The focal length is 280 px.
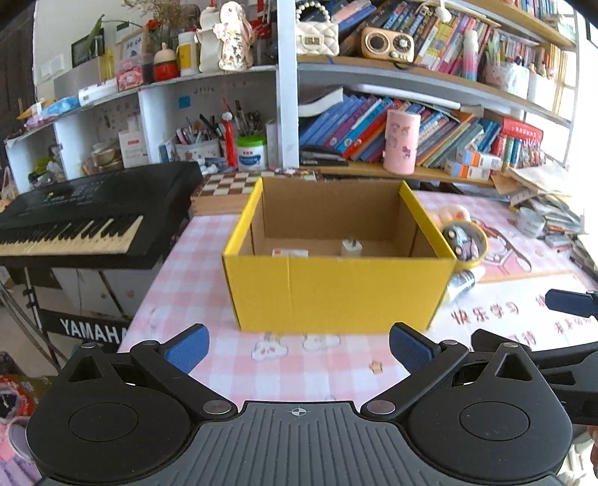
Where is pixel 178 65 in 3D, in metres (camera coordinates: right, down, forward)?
(-0.319, -0.502, 0.553)

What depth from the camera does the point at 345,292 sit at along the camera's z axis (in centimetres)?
28.2

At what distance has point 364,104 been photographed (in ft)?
2.11

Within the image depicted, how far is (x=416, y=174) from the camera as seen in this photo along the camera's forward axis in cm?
68.5

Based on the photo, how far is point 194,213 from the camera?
56.6cm

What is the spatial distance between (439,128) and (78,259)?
0.97 meters

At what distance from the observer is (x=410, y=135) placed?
607mm

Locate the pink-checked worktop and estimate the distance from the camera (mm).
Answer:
(194, 269), 428 mm

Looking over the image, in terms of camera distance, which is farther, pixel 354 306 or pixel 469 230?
pixel 469 230

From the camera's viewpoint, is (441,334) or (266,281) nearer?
(266,281)

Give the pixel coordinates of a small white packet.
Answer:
[290,252]

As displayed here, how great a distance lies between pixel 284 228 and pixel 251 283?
21.7 centimetres

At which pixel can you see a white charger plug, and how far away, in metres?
(351, 248), 0.420 metres

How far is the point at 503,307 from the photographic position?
0.35 m

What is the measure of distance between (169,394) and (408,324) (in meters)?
0.30

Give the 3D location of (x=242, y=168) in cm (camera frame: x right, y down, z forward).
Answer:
(-16.3, -24.7, 74.1)

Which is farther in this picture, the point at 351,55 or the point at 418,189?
the point at 418,189

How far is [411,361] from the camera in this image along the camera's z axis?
0.355ft

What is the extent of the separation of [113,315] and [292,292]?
1.21 m

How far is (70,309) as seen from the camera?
1.03m
